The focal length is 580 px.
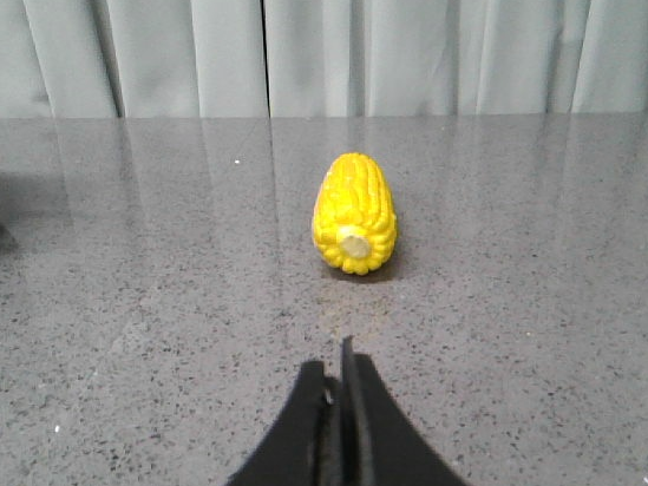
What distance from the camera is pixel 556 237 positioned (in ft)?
1.313

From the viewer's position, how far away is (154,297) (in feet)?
1.099

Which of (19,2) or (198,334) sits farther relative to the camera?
(19,2)

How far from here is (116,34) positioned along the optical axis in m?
0.720

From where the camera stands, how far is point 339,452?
0.097 metres

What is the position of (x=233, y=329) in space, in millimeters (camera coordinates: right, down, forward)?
(-47, 45, 304)

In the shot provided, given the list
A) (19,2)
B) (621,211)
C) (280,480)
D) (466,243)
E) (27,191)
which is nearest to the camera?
(280,480)

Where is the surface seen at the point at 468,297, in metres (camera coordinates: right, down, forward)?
(0.081, 0.031, 0.328)

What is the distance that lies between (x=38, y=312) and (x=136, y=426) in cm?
12.2

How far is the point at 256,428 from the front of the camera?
23.6 centimetres

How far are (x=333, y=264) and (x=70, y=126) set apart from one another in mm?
517

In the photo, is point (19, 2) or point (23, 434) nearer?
point (23, 434)

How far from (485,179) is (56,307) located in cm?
36.0

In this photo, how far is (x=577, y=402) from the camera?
0.247 m

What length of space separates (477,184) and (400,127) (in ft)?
0.700

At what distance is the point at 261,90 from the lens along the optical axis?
2.453 ft

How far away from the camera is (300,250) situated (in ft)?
1.276

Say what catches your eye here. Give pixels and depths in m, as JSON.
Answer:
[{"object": "corn", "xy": [354, 212], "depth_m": 0.333}]
